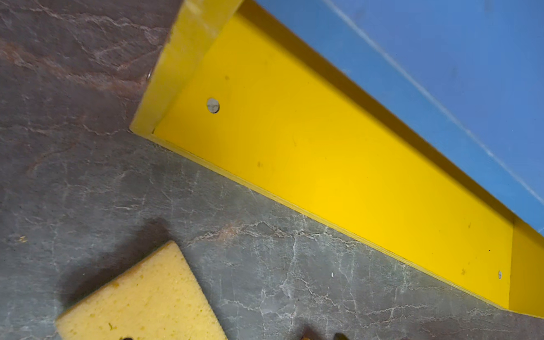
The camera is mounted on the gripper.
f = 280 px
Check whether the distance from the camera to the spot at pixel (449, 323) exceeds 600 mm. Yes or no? No.
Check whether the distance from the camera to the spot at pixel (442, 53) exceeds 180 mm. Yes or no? No.
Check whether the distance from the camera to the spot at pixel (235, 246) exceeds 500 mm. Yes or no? No.
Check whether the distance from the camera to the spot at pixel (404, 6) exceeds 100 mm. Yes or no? No.
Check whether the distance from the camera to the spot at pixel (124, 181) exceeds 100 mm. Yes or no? Yes.
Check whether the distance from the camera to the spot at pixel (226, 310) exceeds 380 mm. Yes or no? No.
